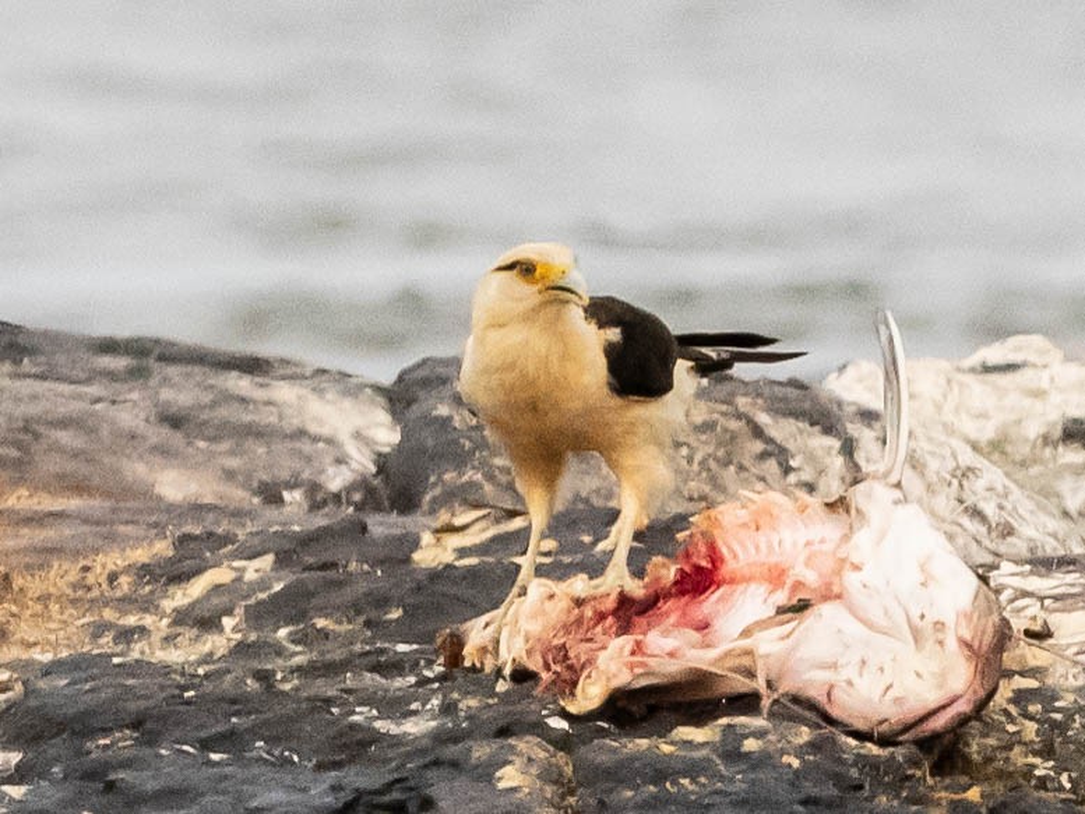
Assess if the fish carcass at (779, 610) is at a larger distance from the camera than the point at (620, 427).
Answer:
Nope.
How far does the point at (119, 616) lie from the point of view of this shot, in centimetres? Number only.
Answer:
259.3
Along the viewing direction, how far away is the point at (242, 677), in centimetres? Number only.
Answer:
235.2
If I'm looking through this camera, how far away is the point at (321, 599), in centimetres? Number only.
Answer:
261.3
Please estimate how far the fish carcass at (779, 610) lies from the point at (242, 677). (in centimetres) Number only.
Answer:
51.2
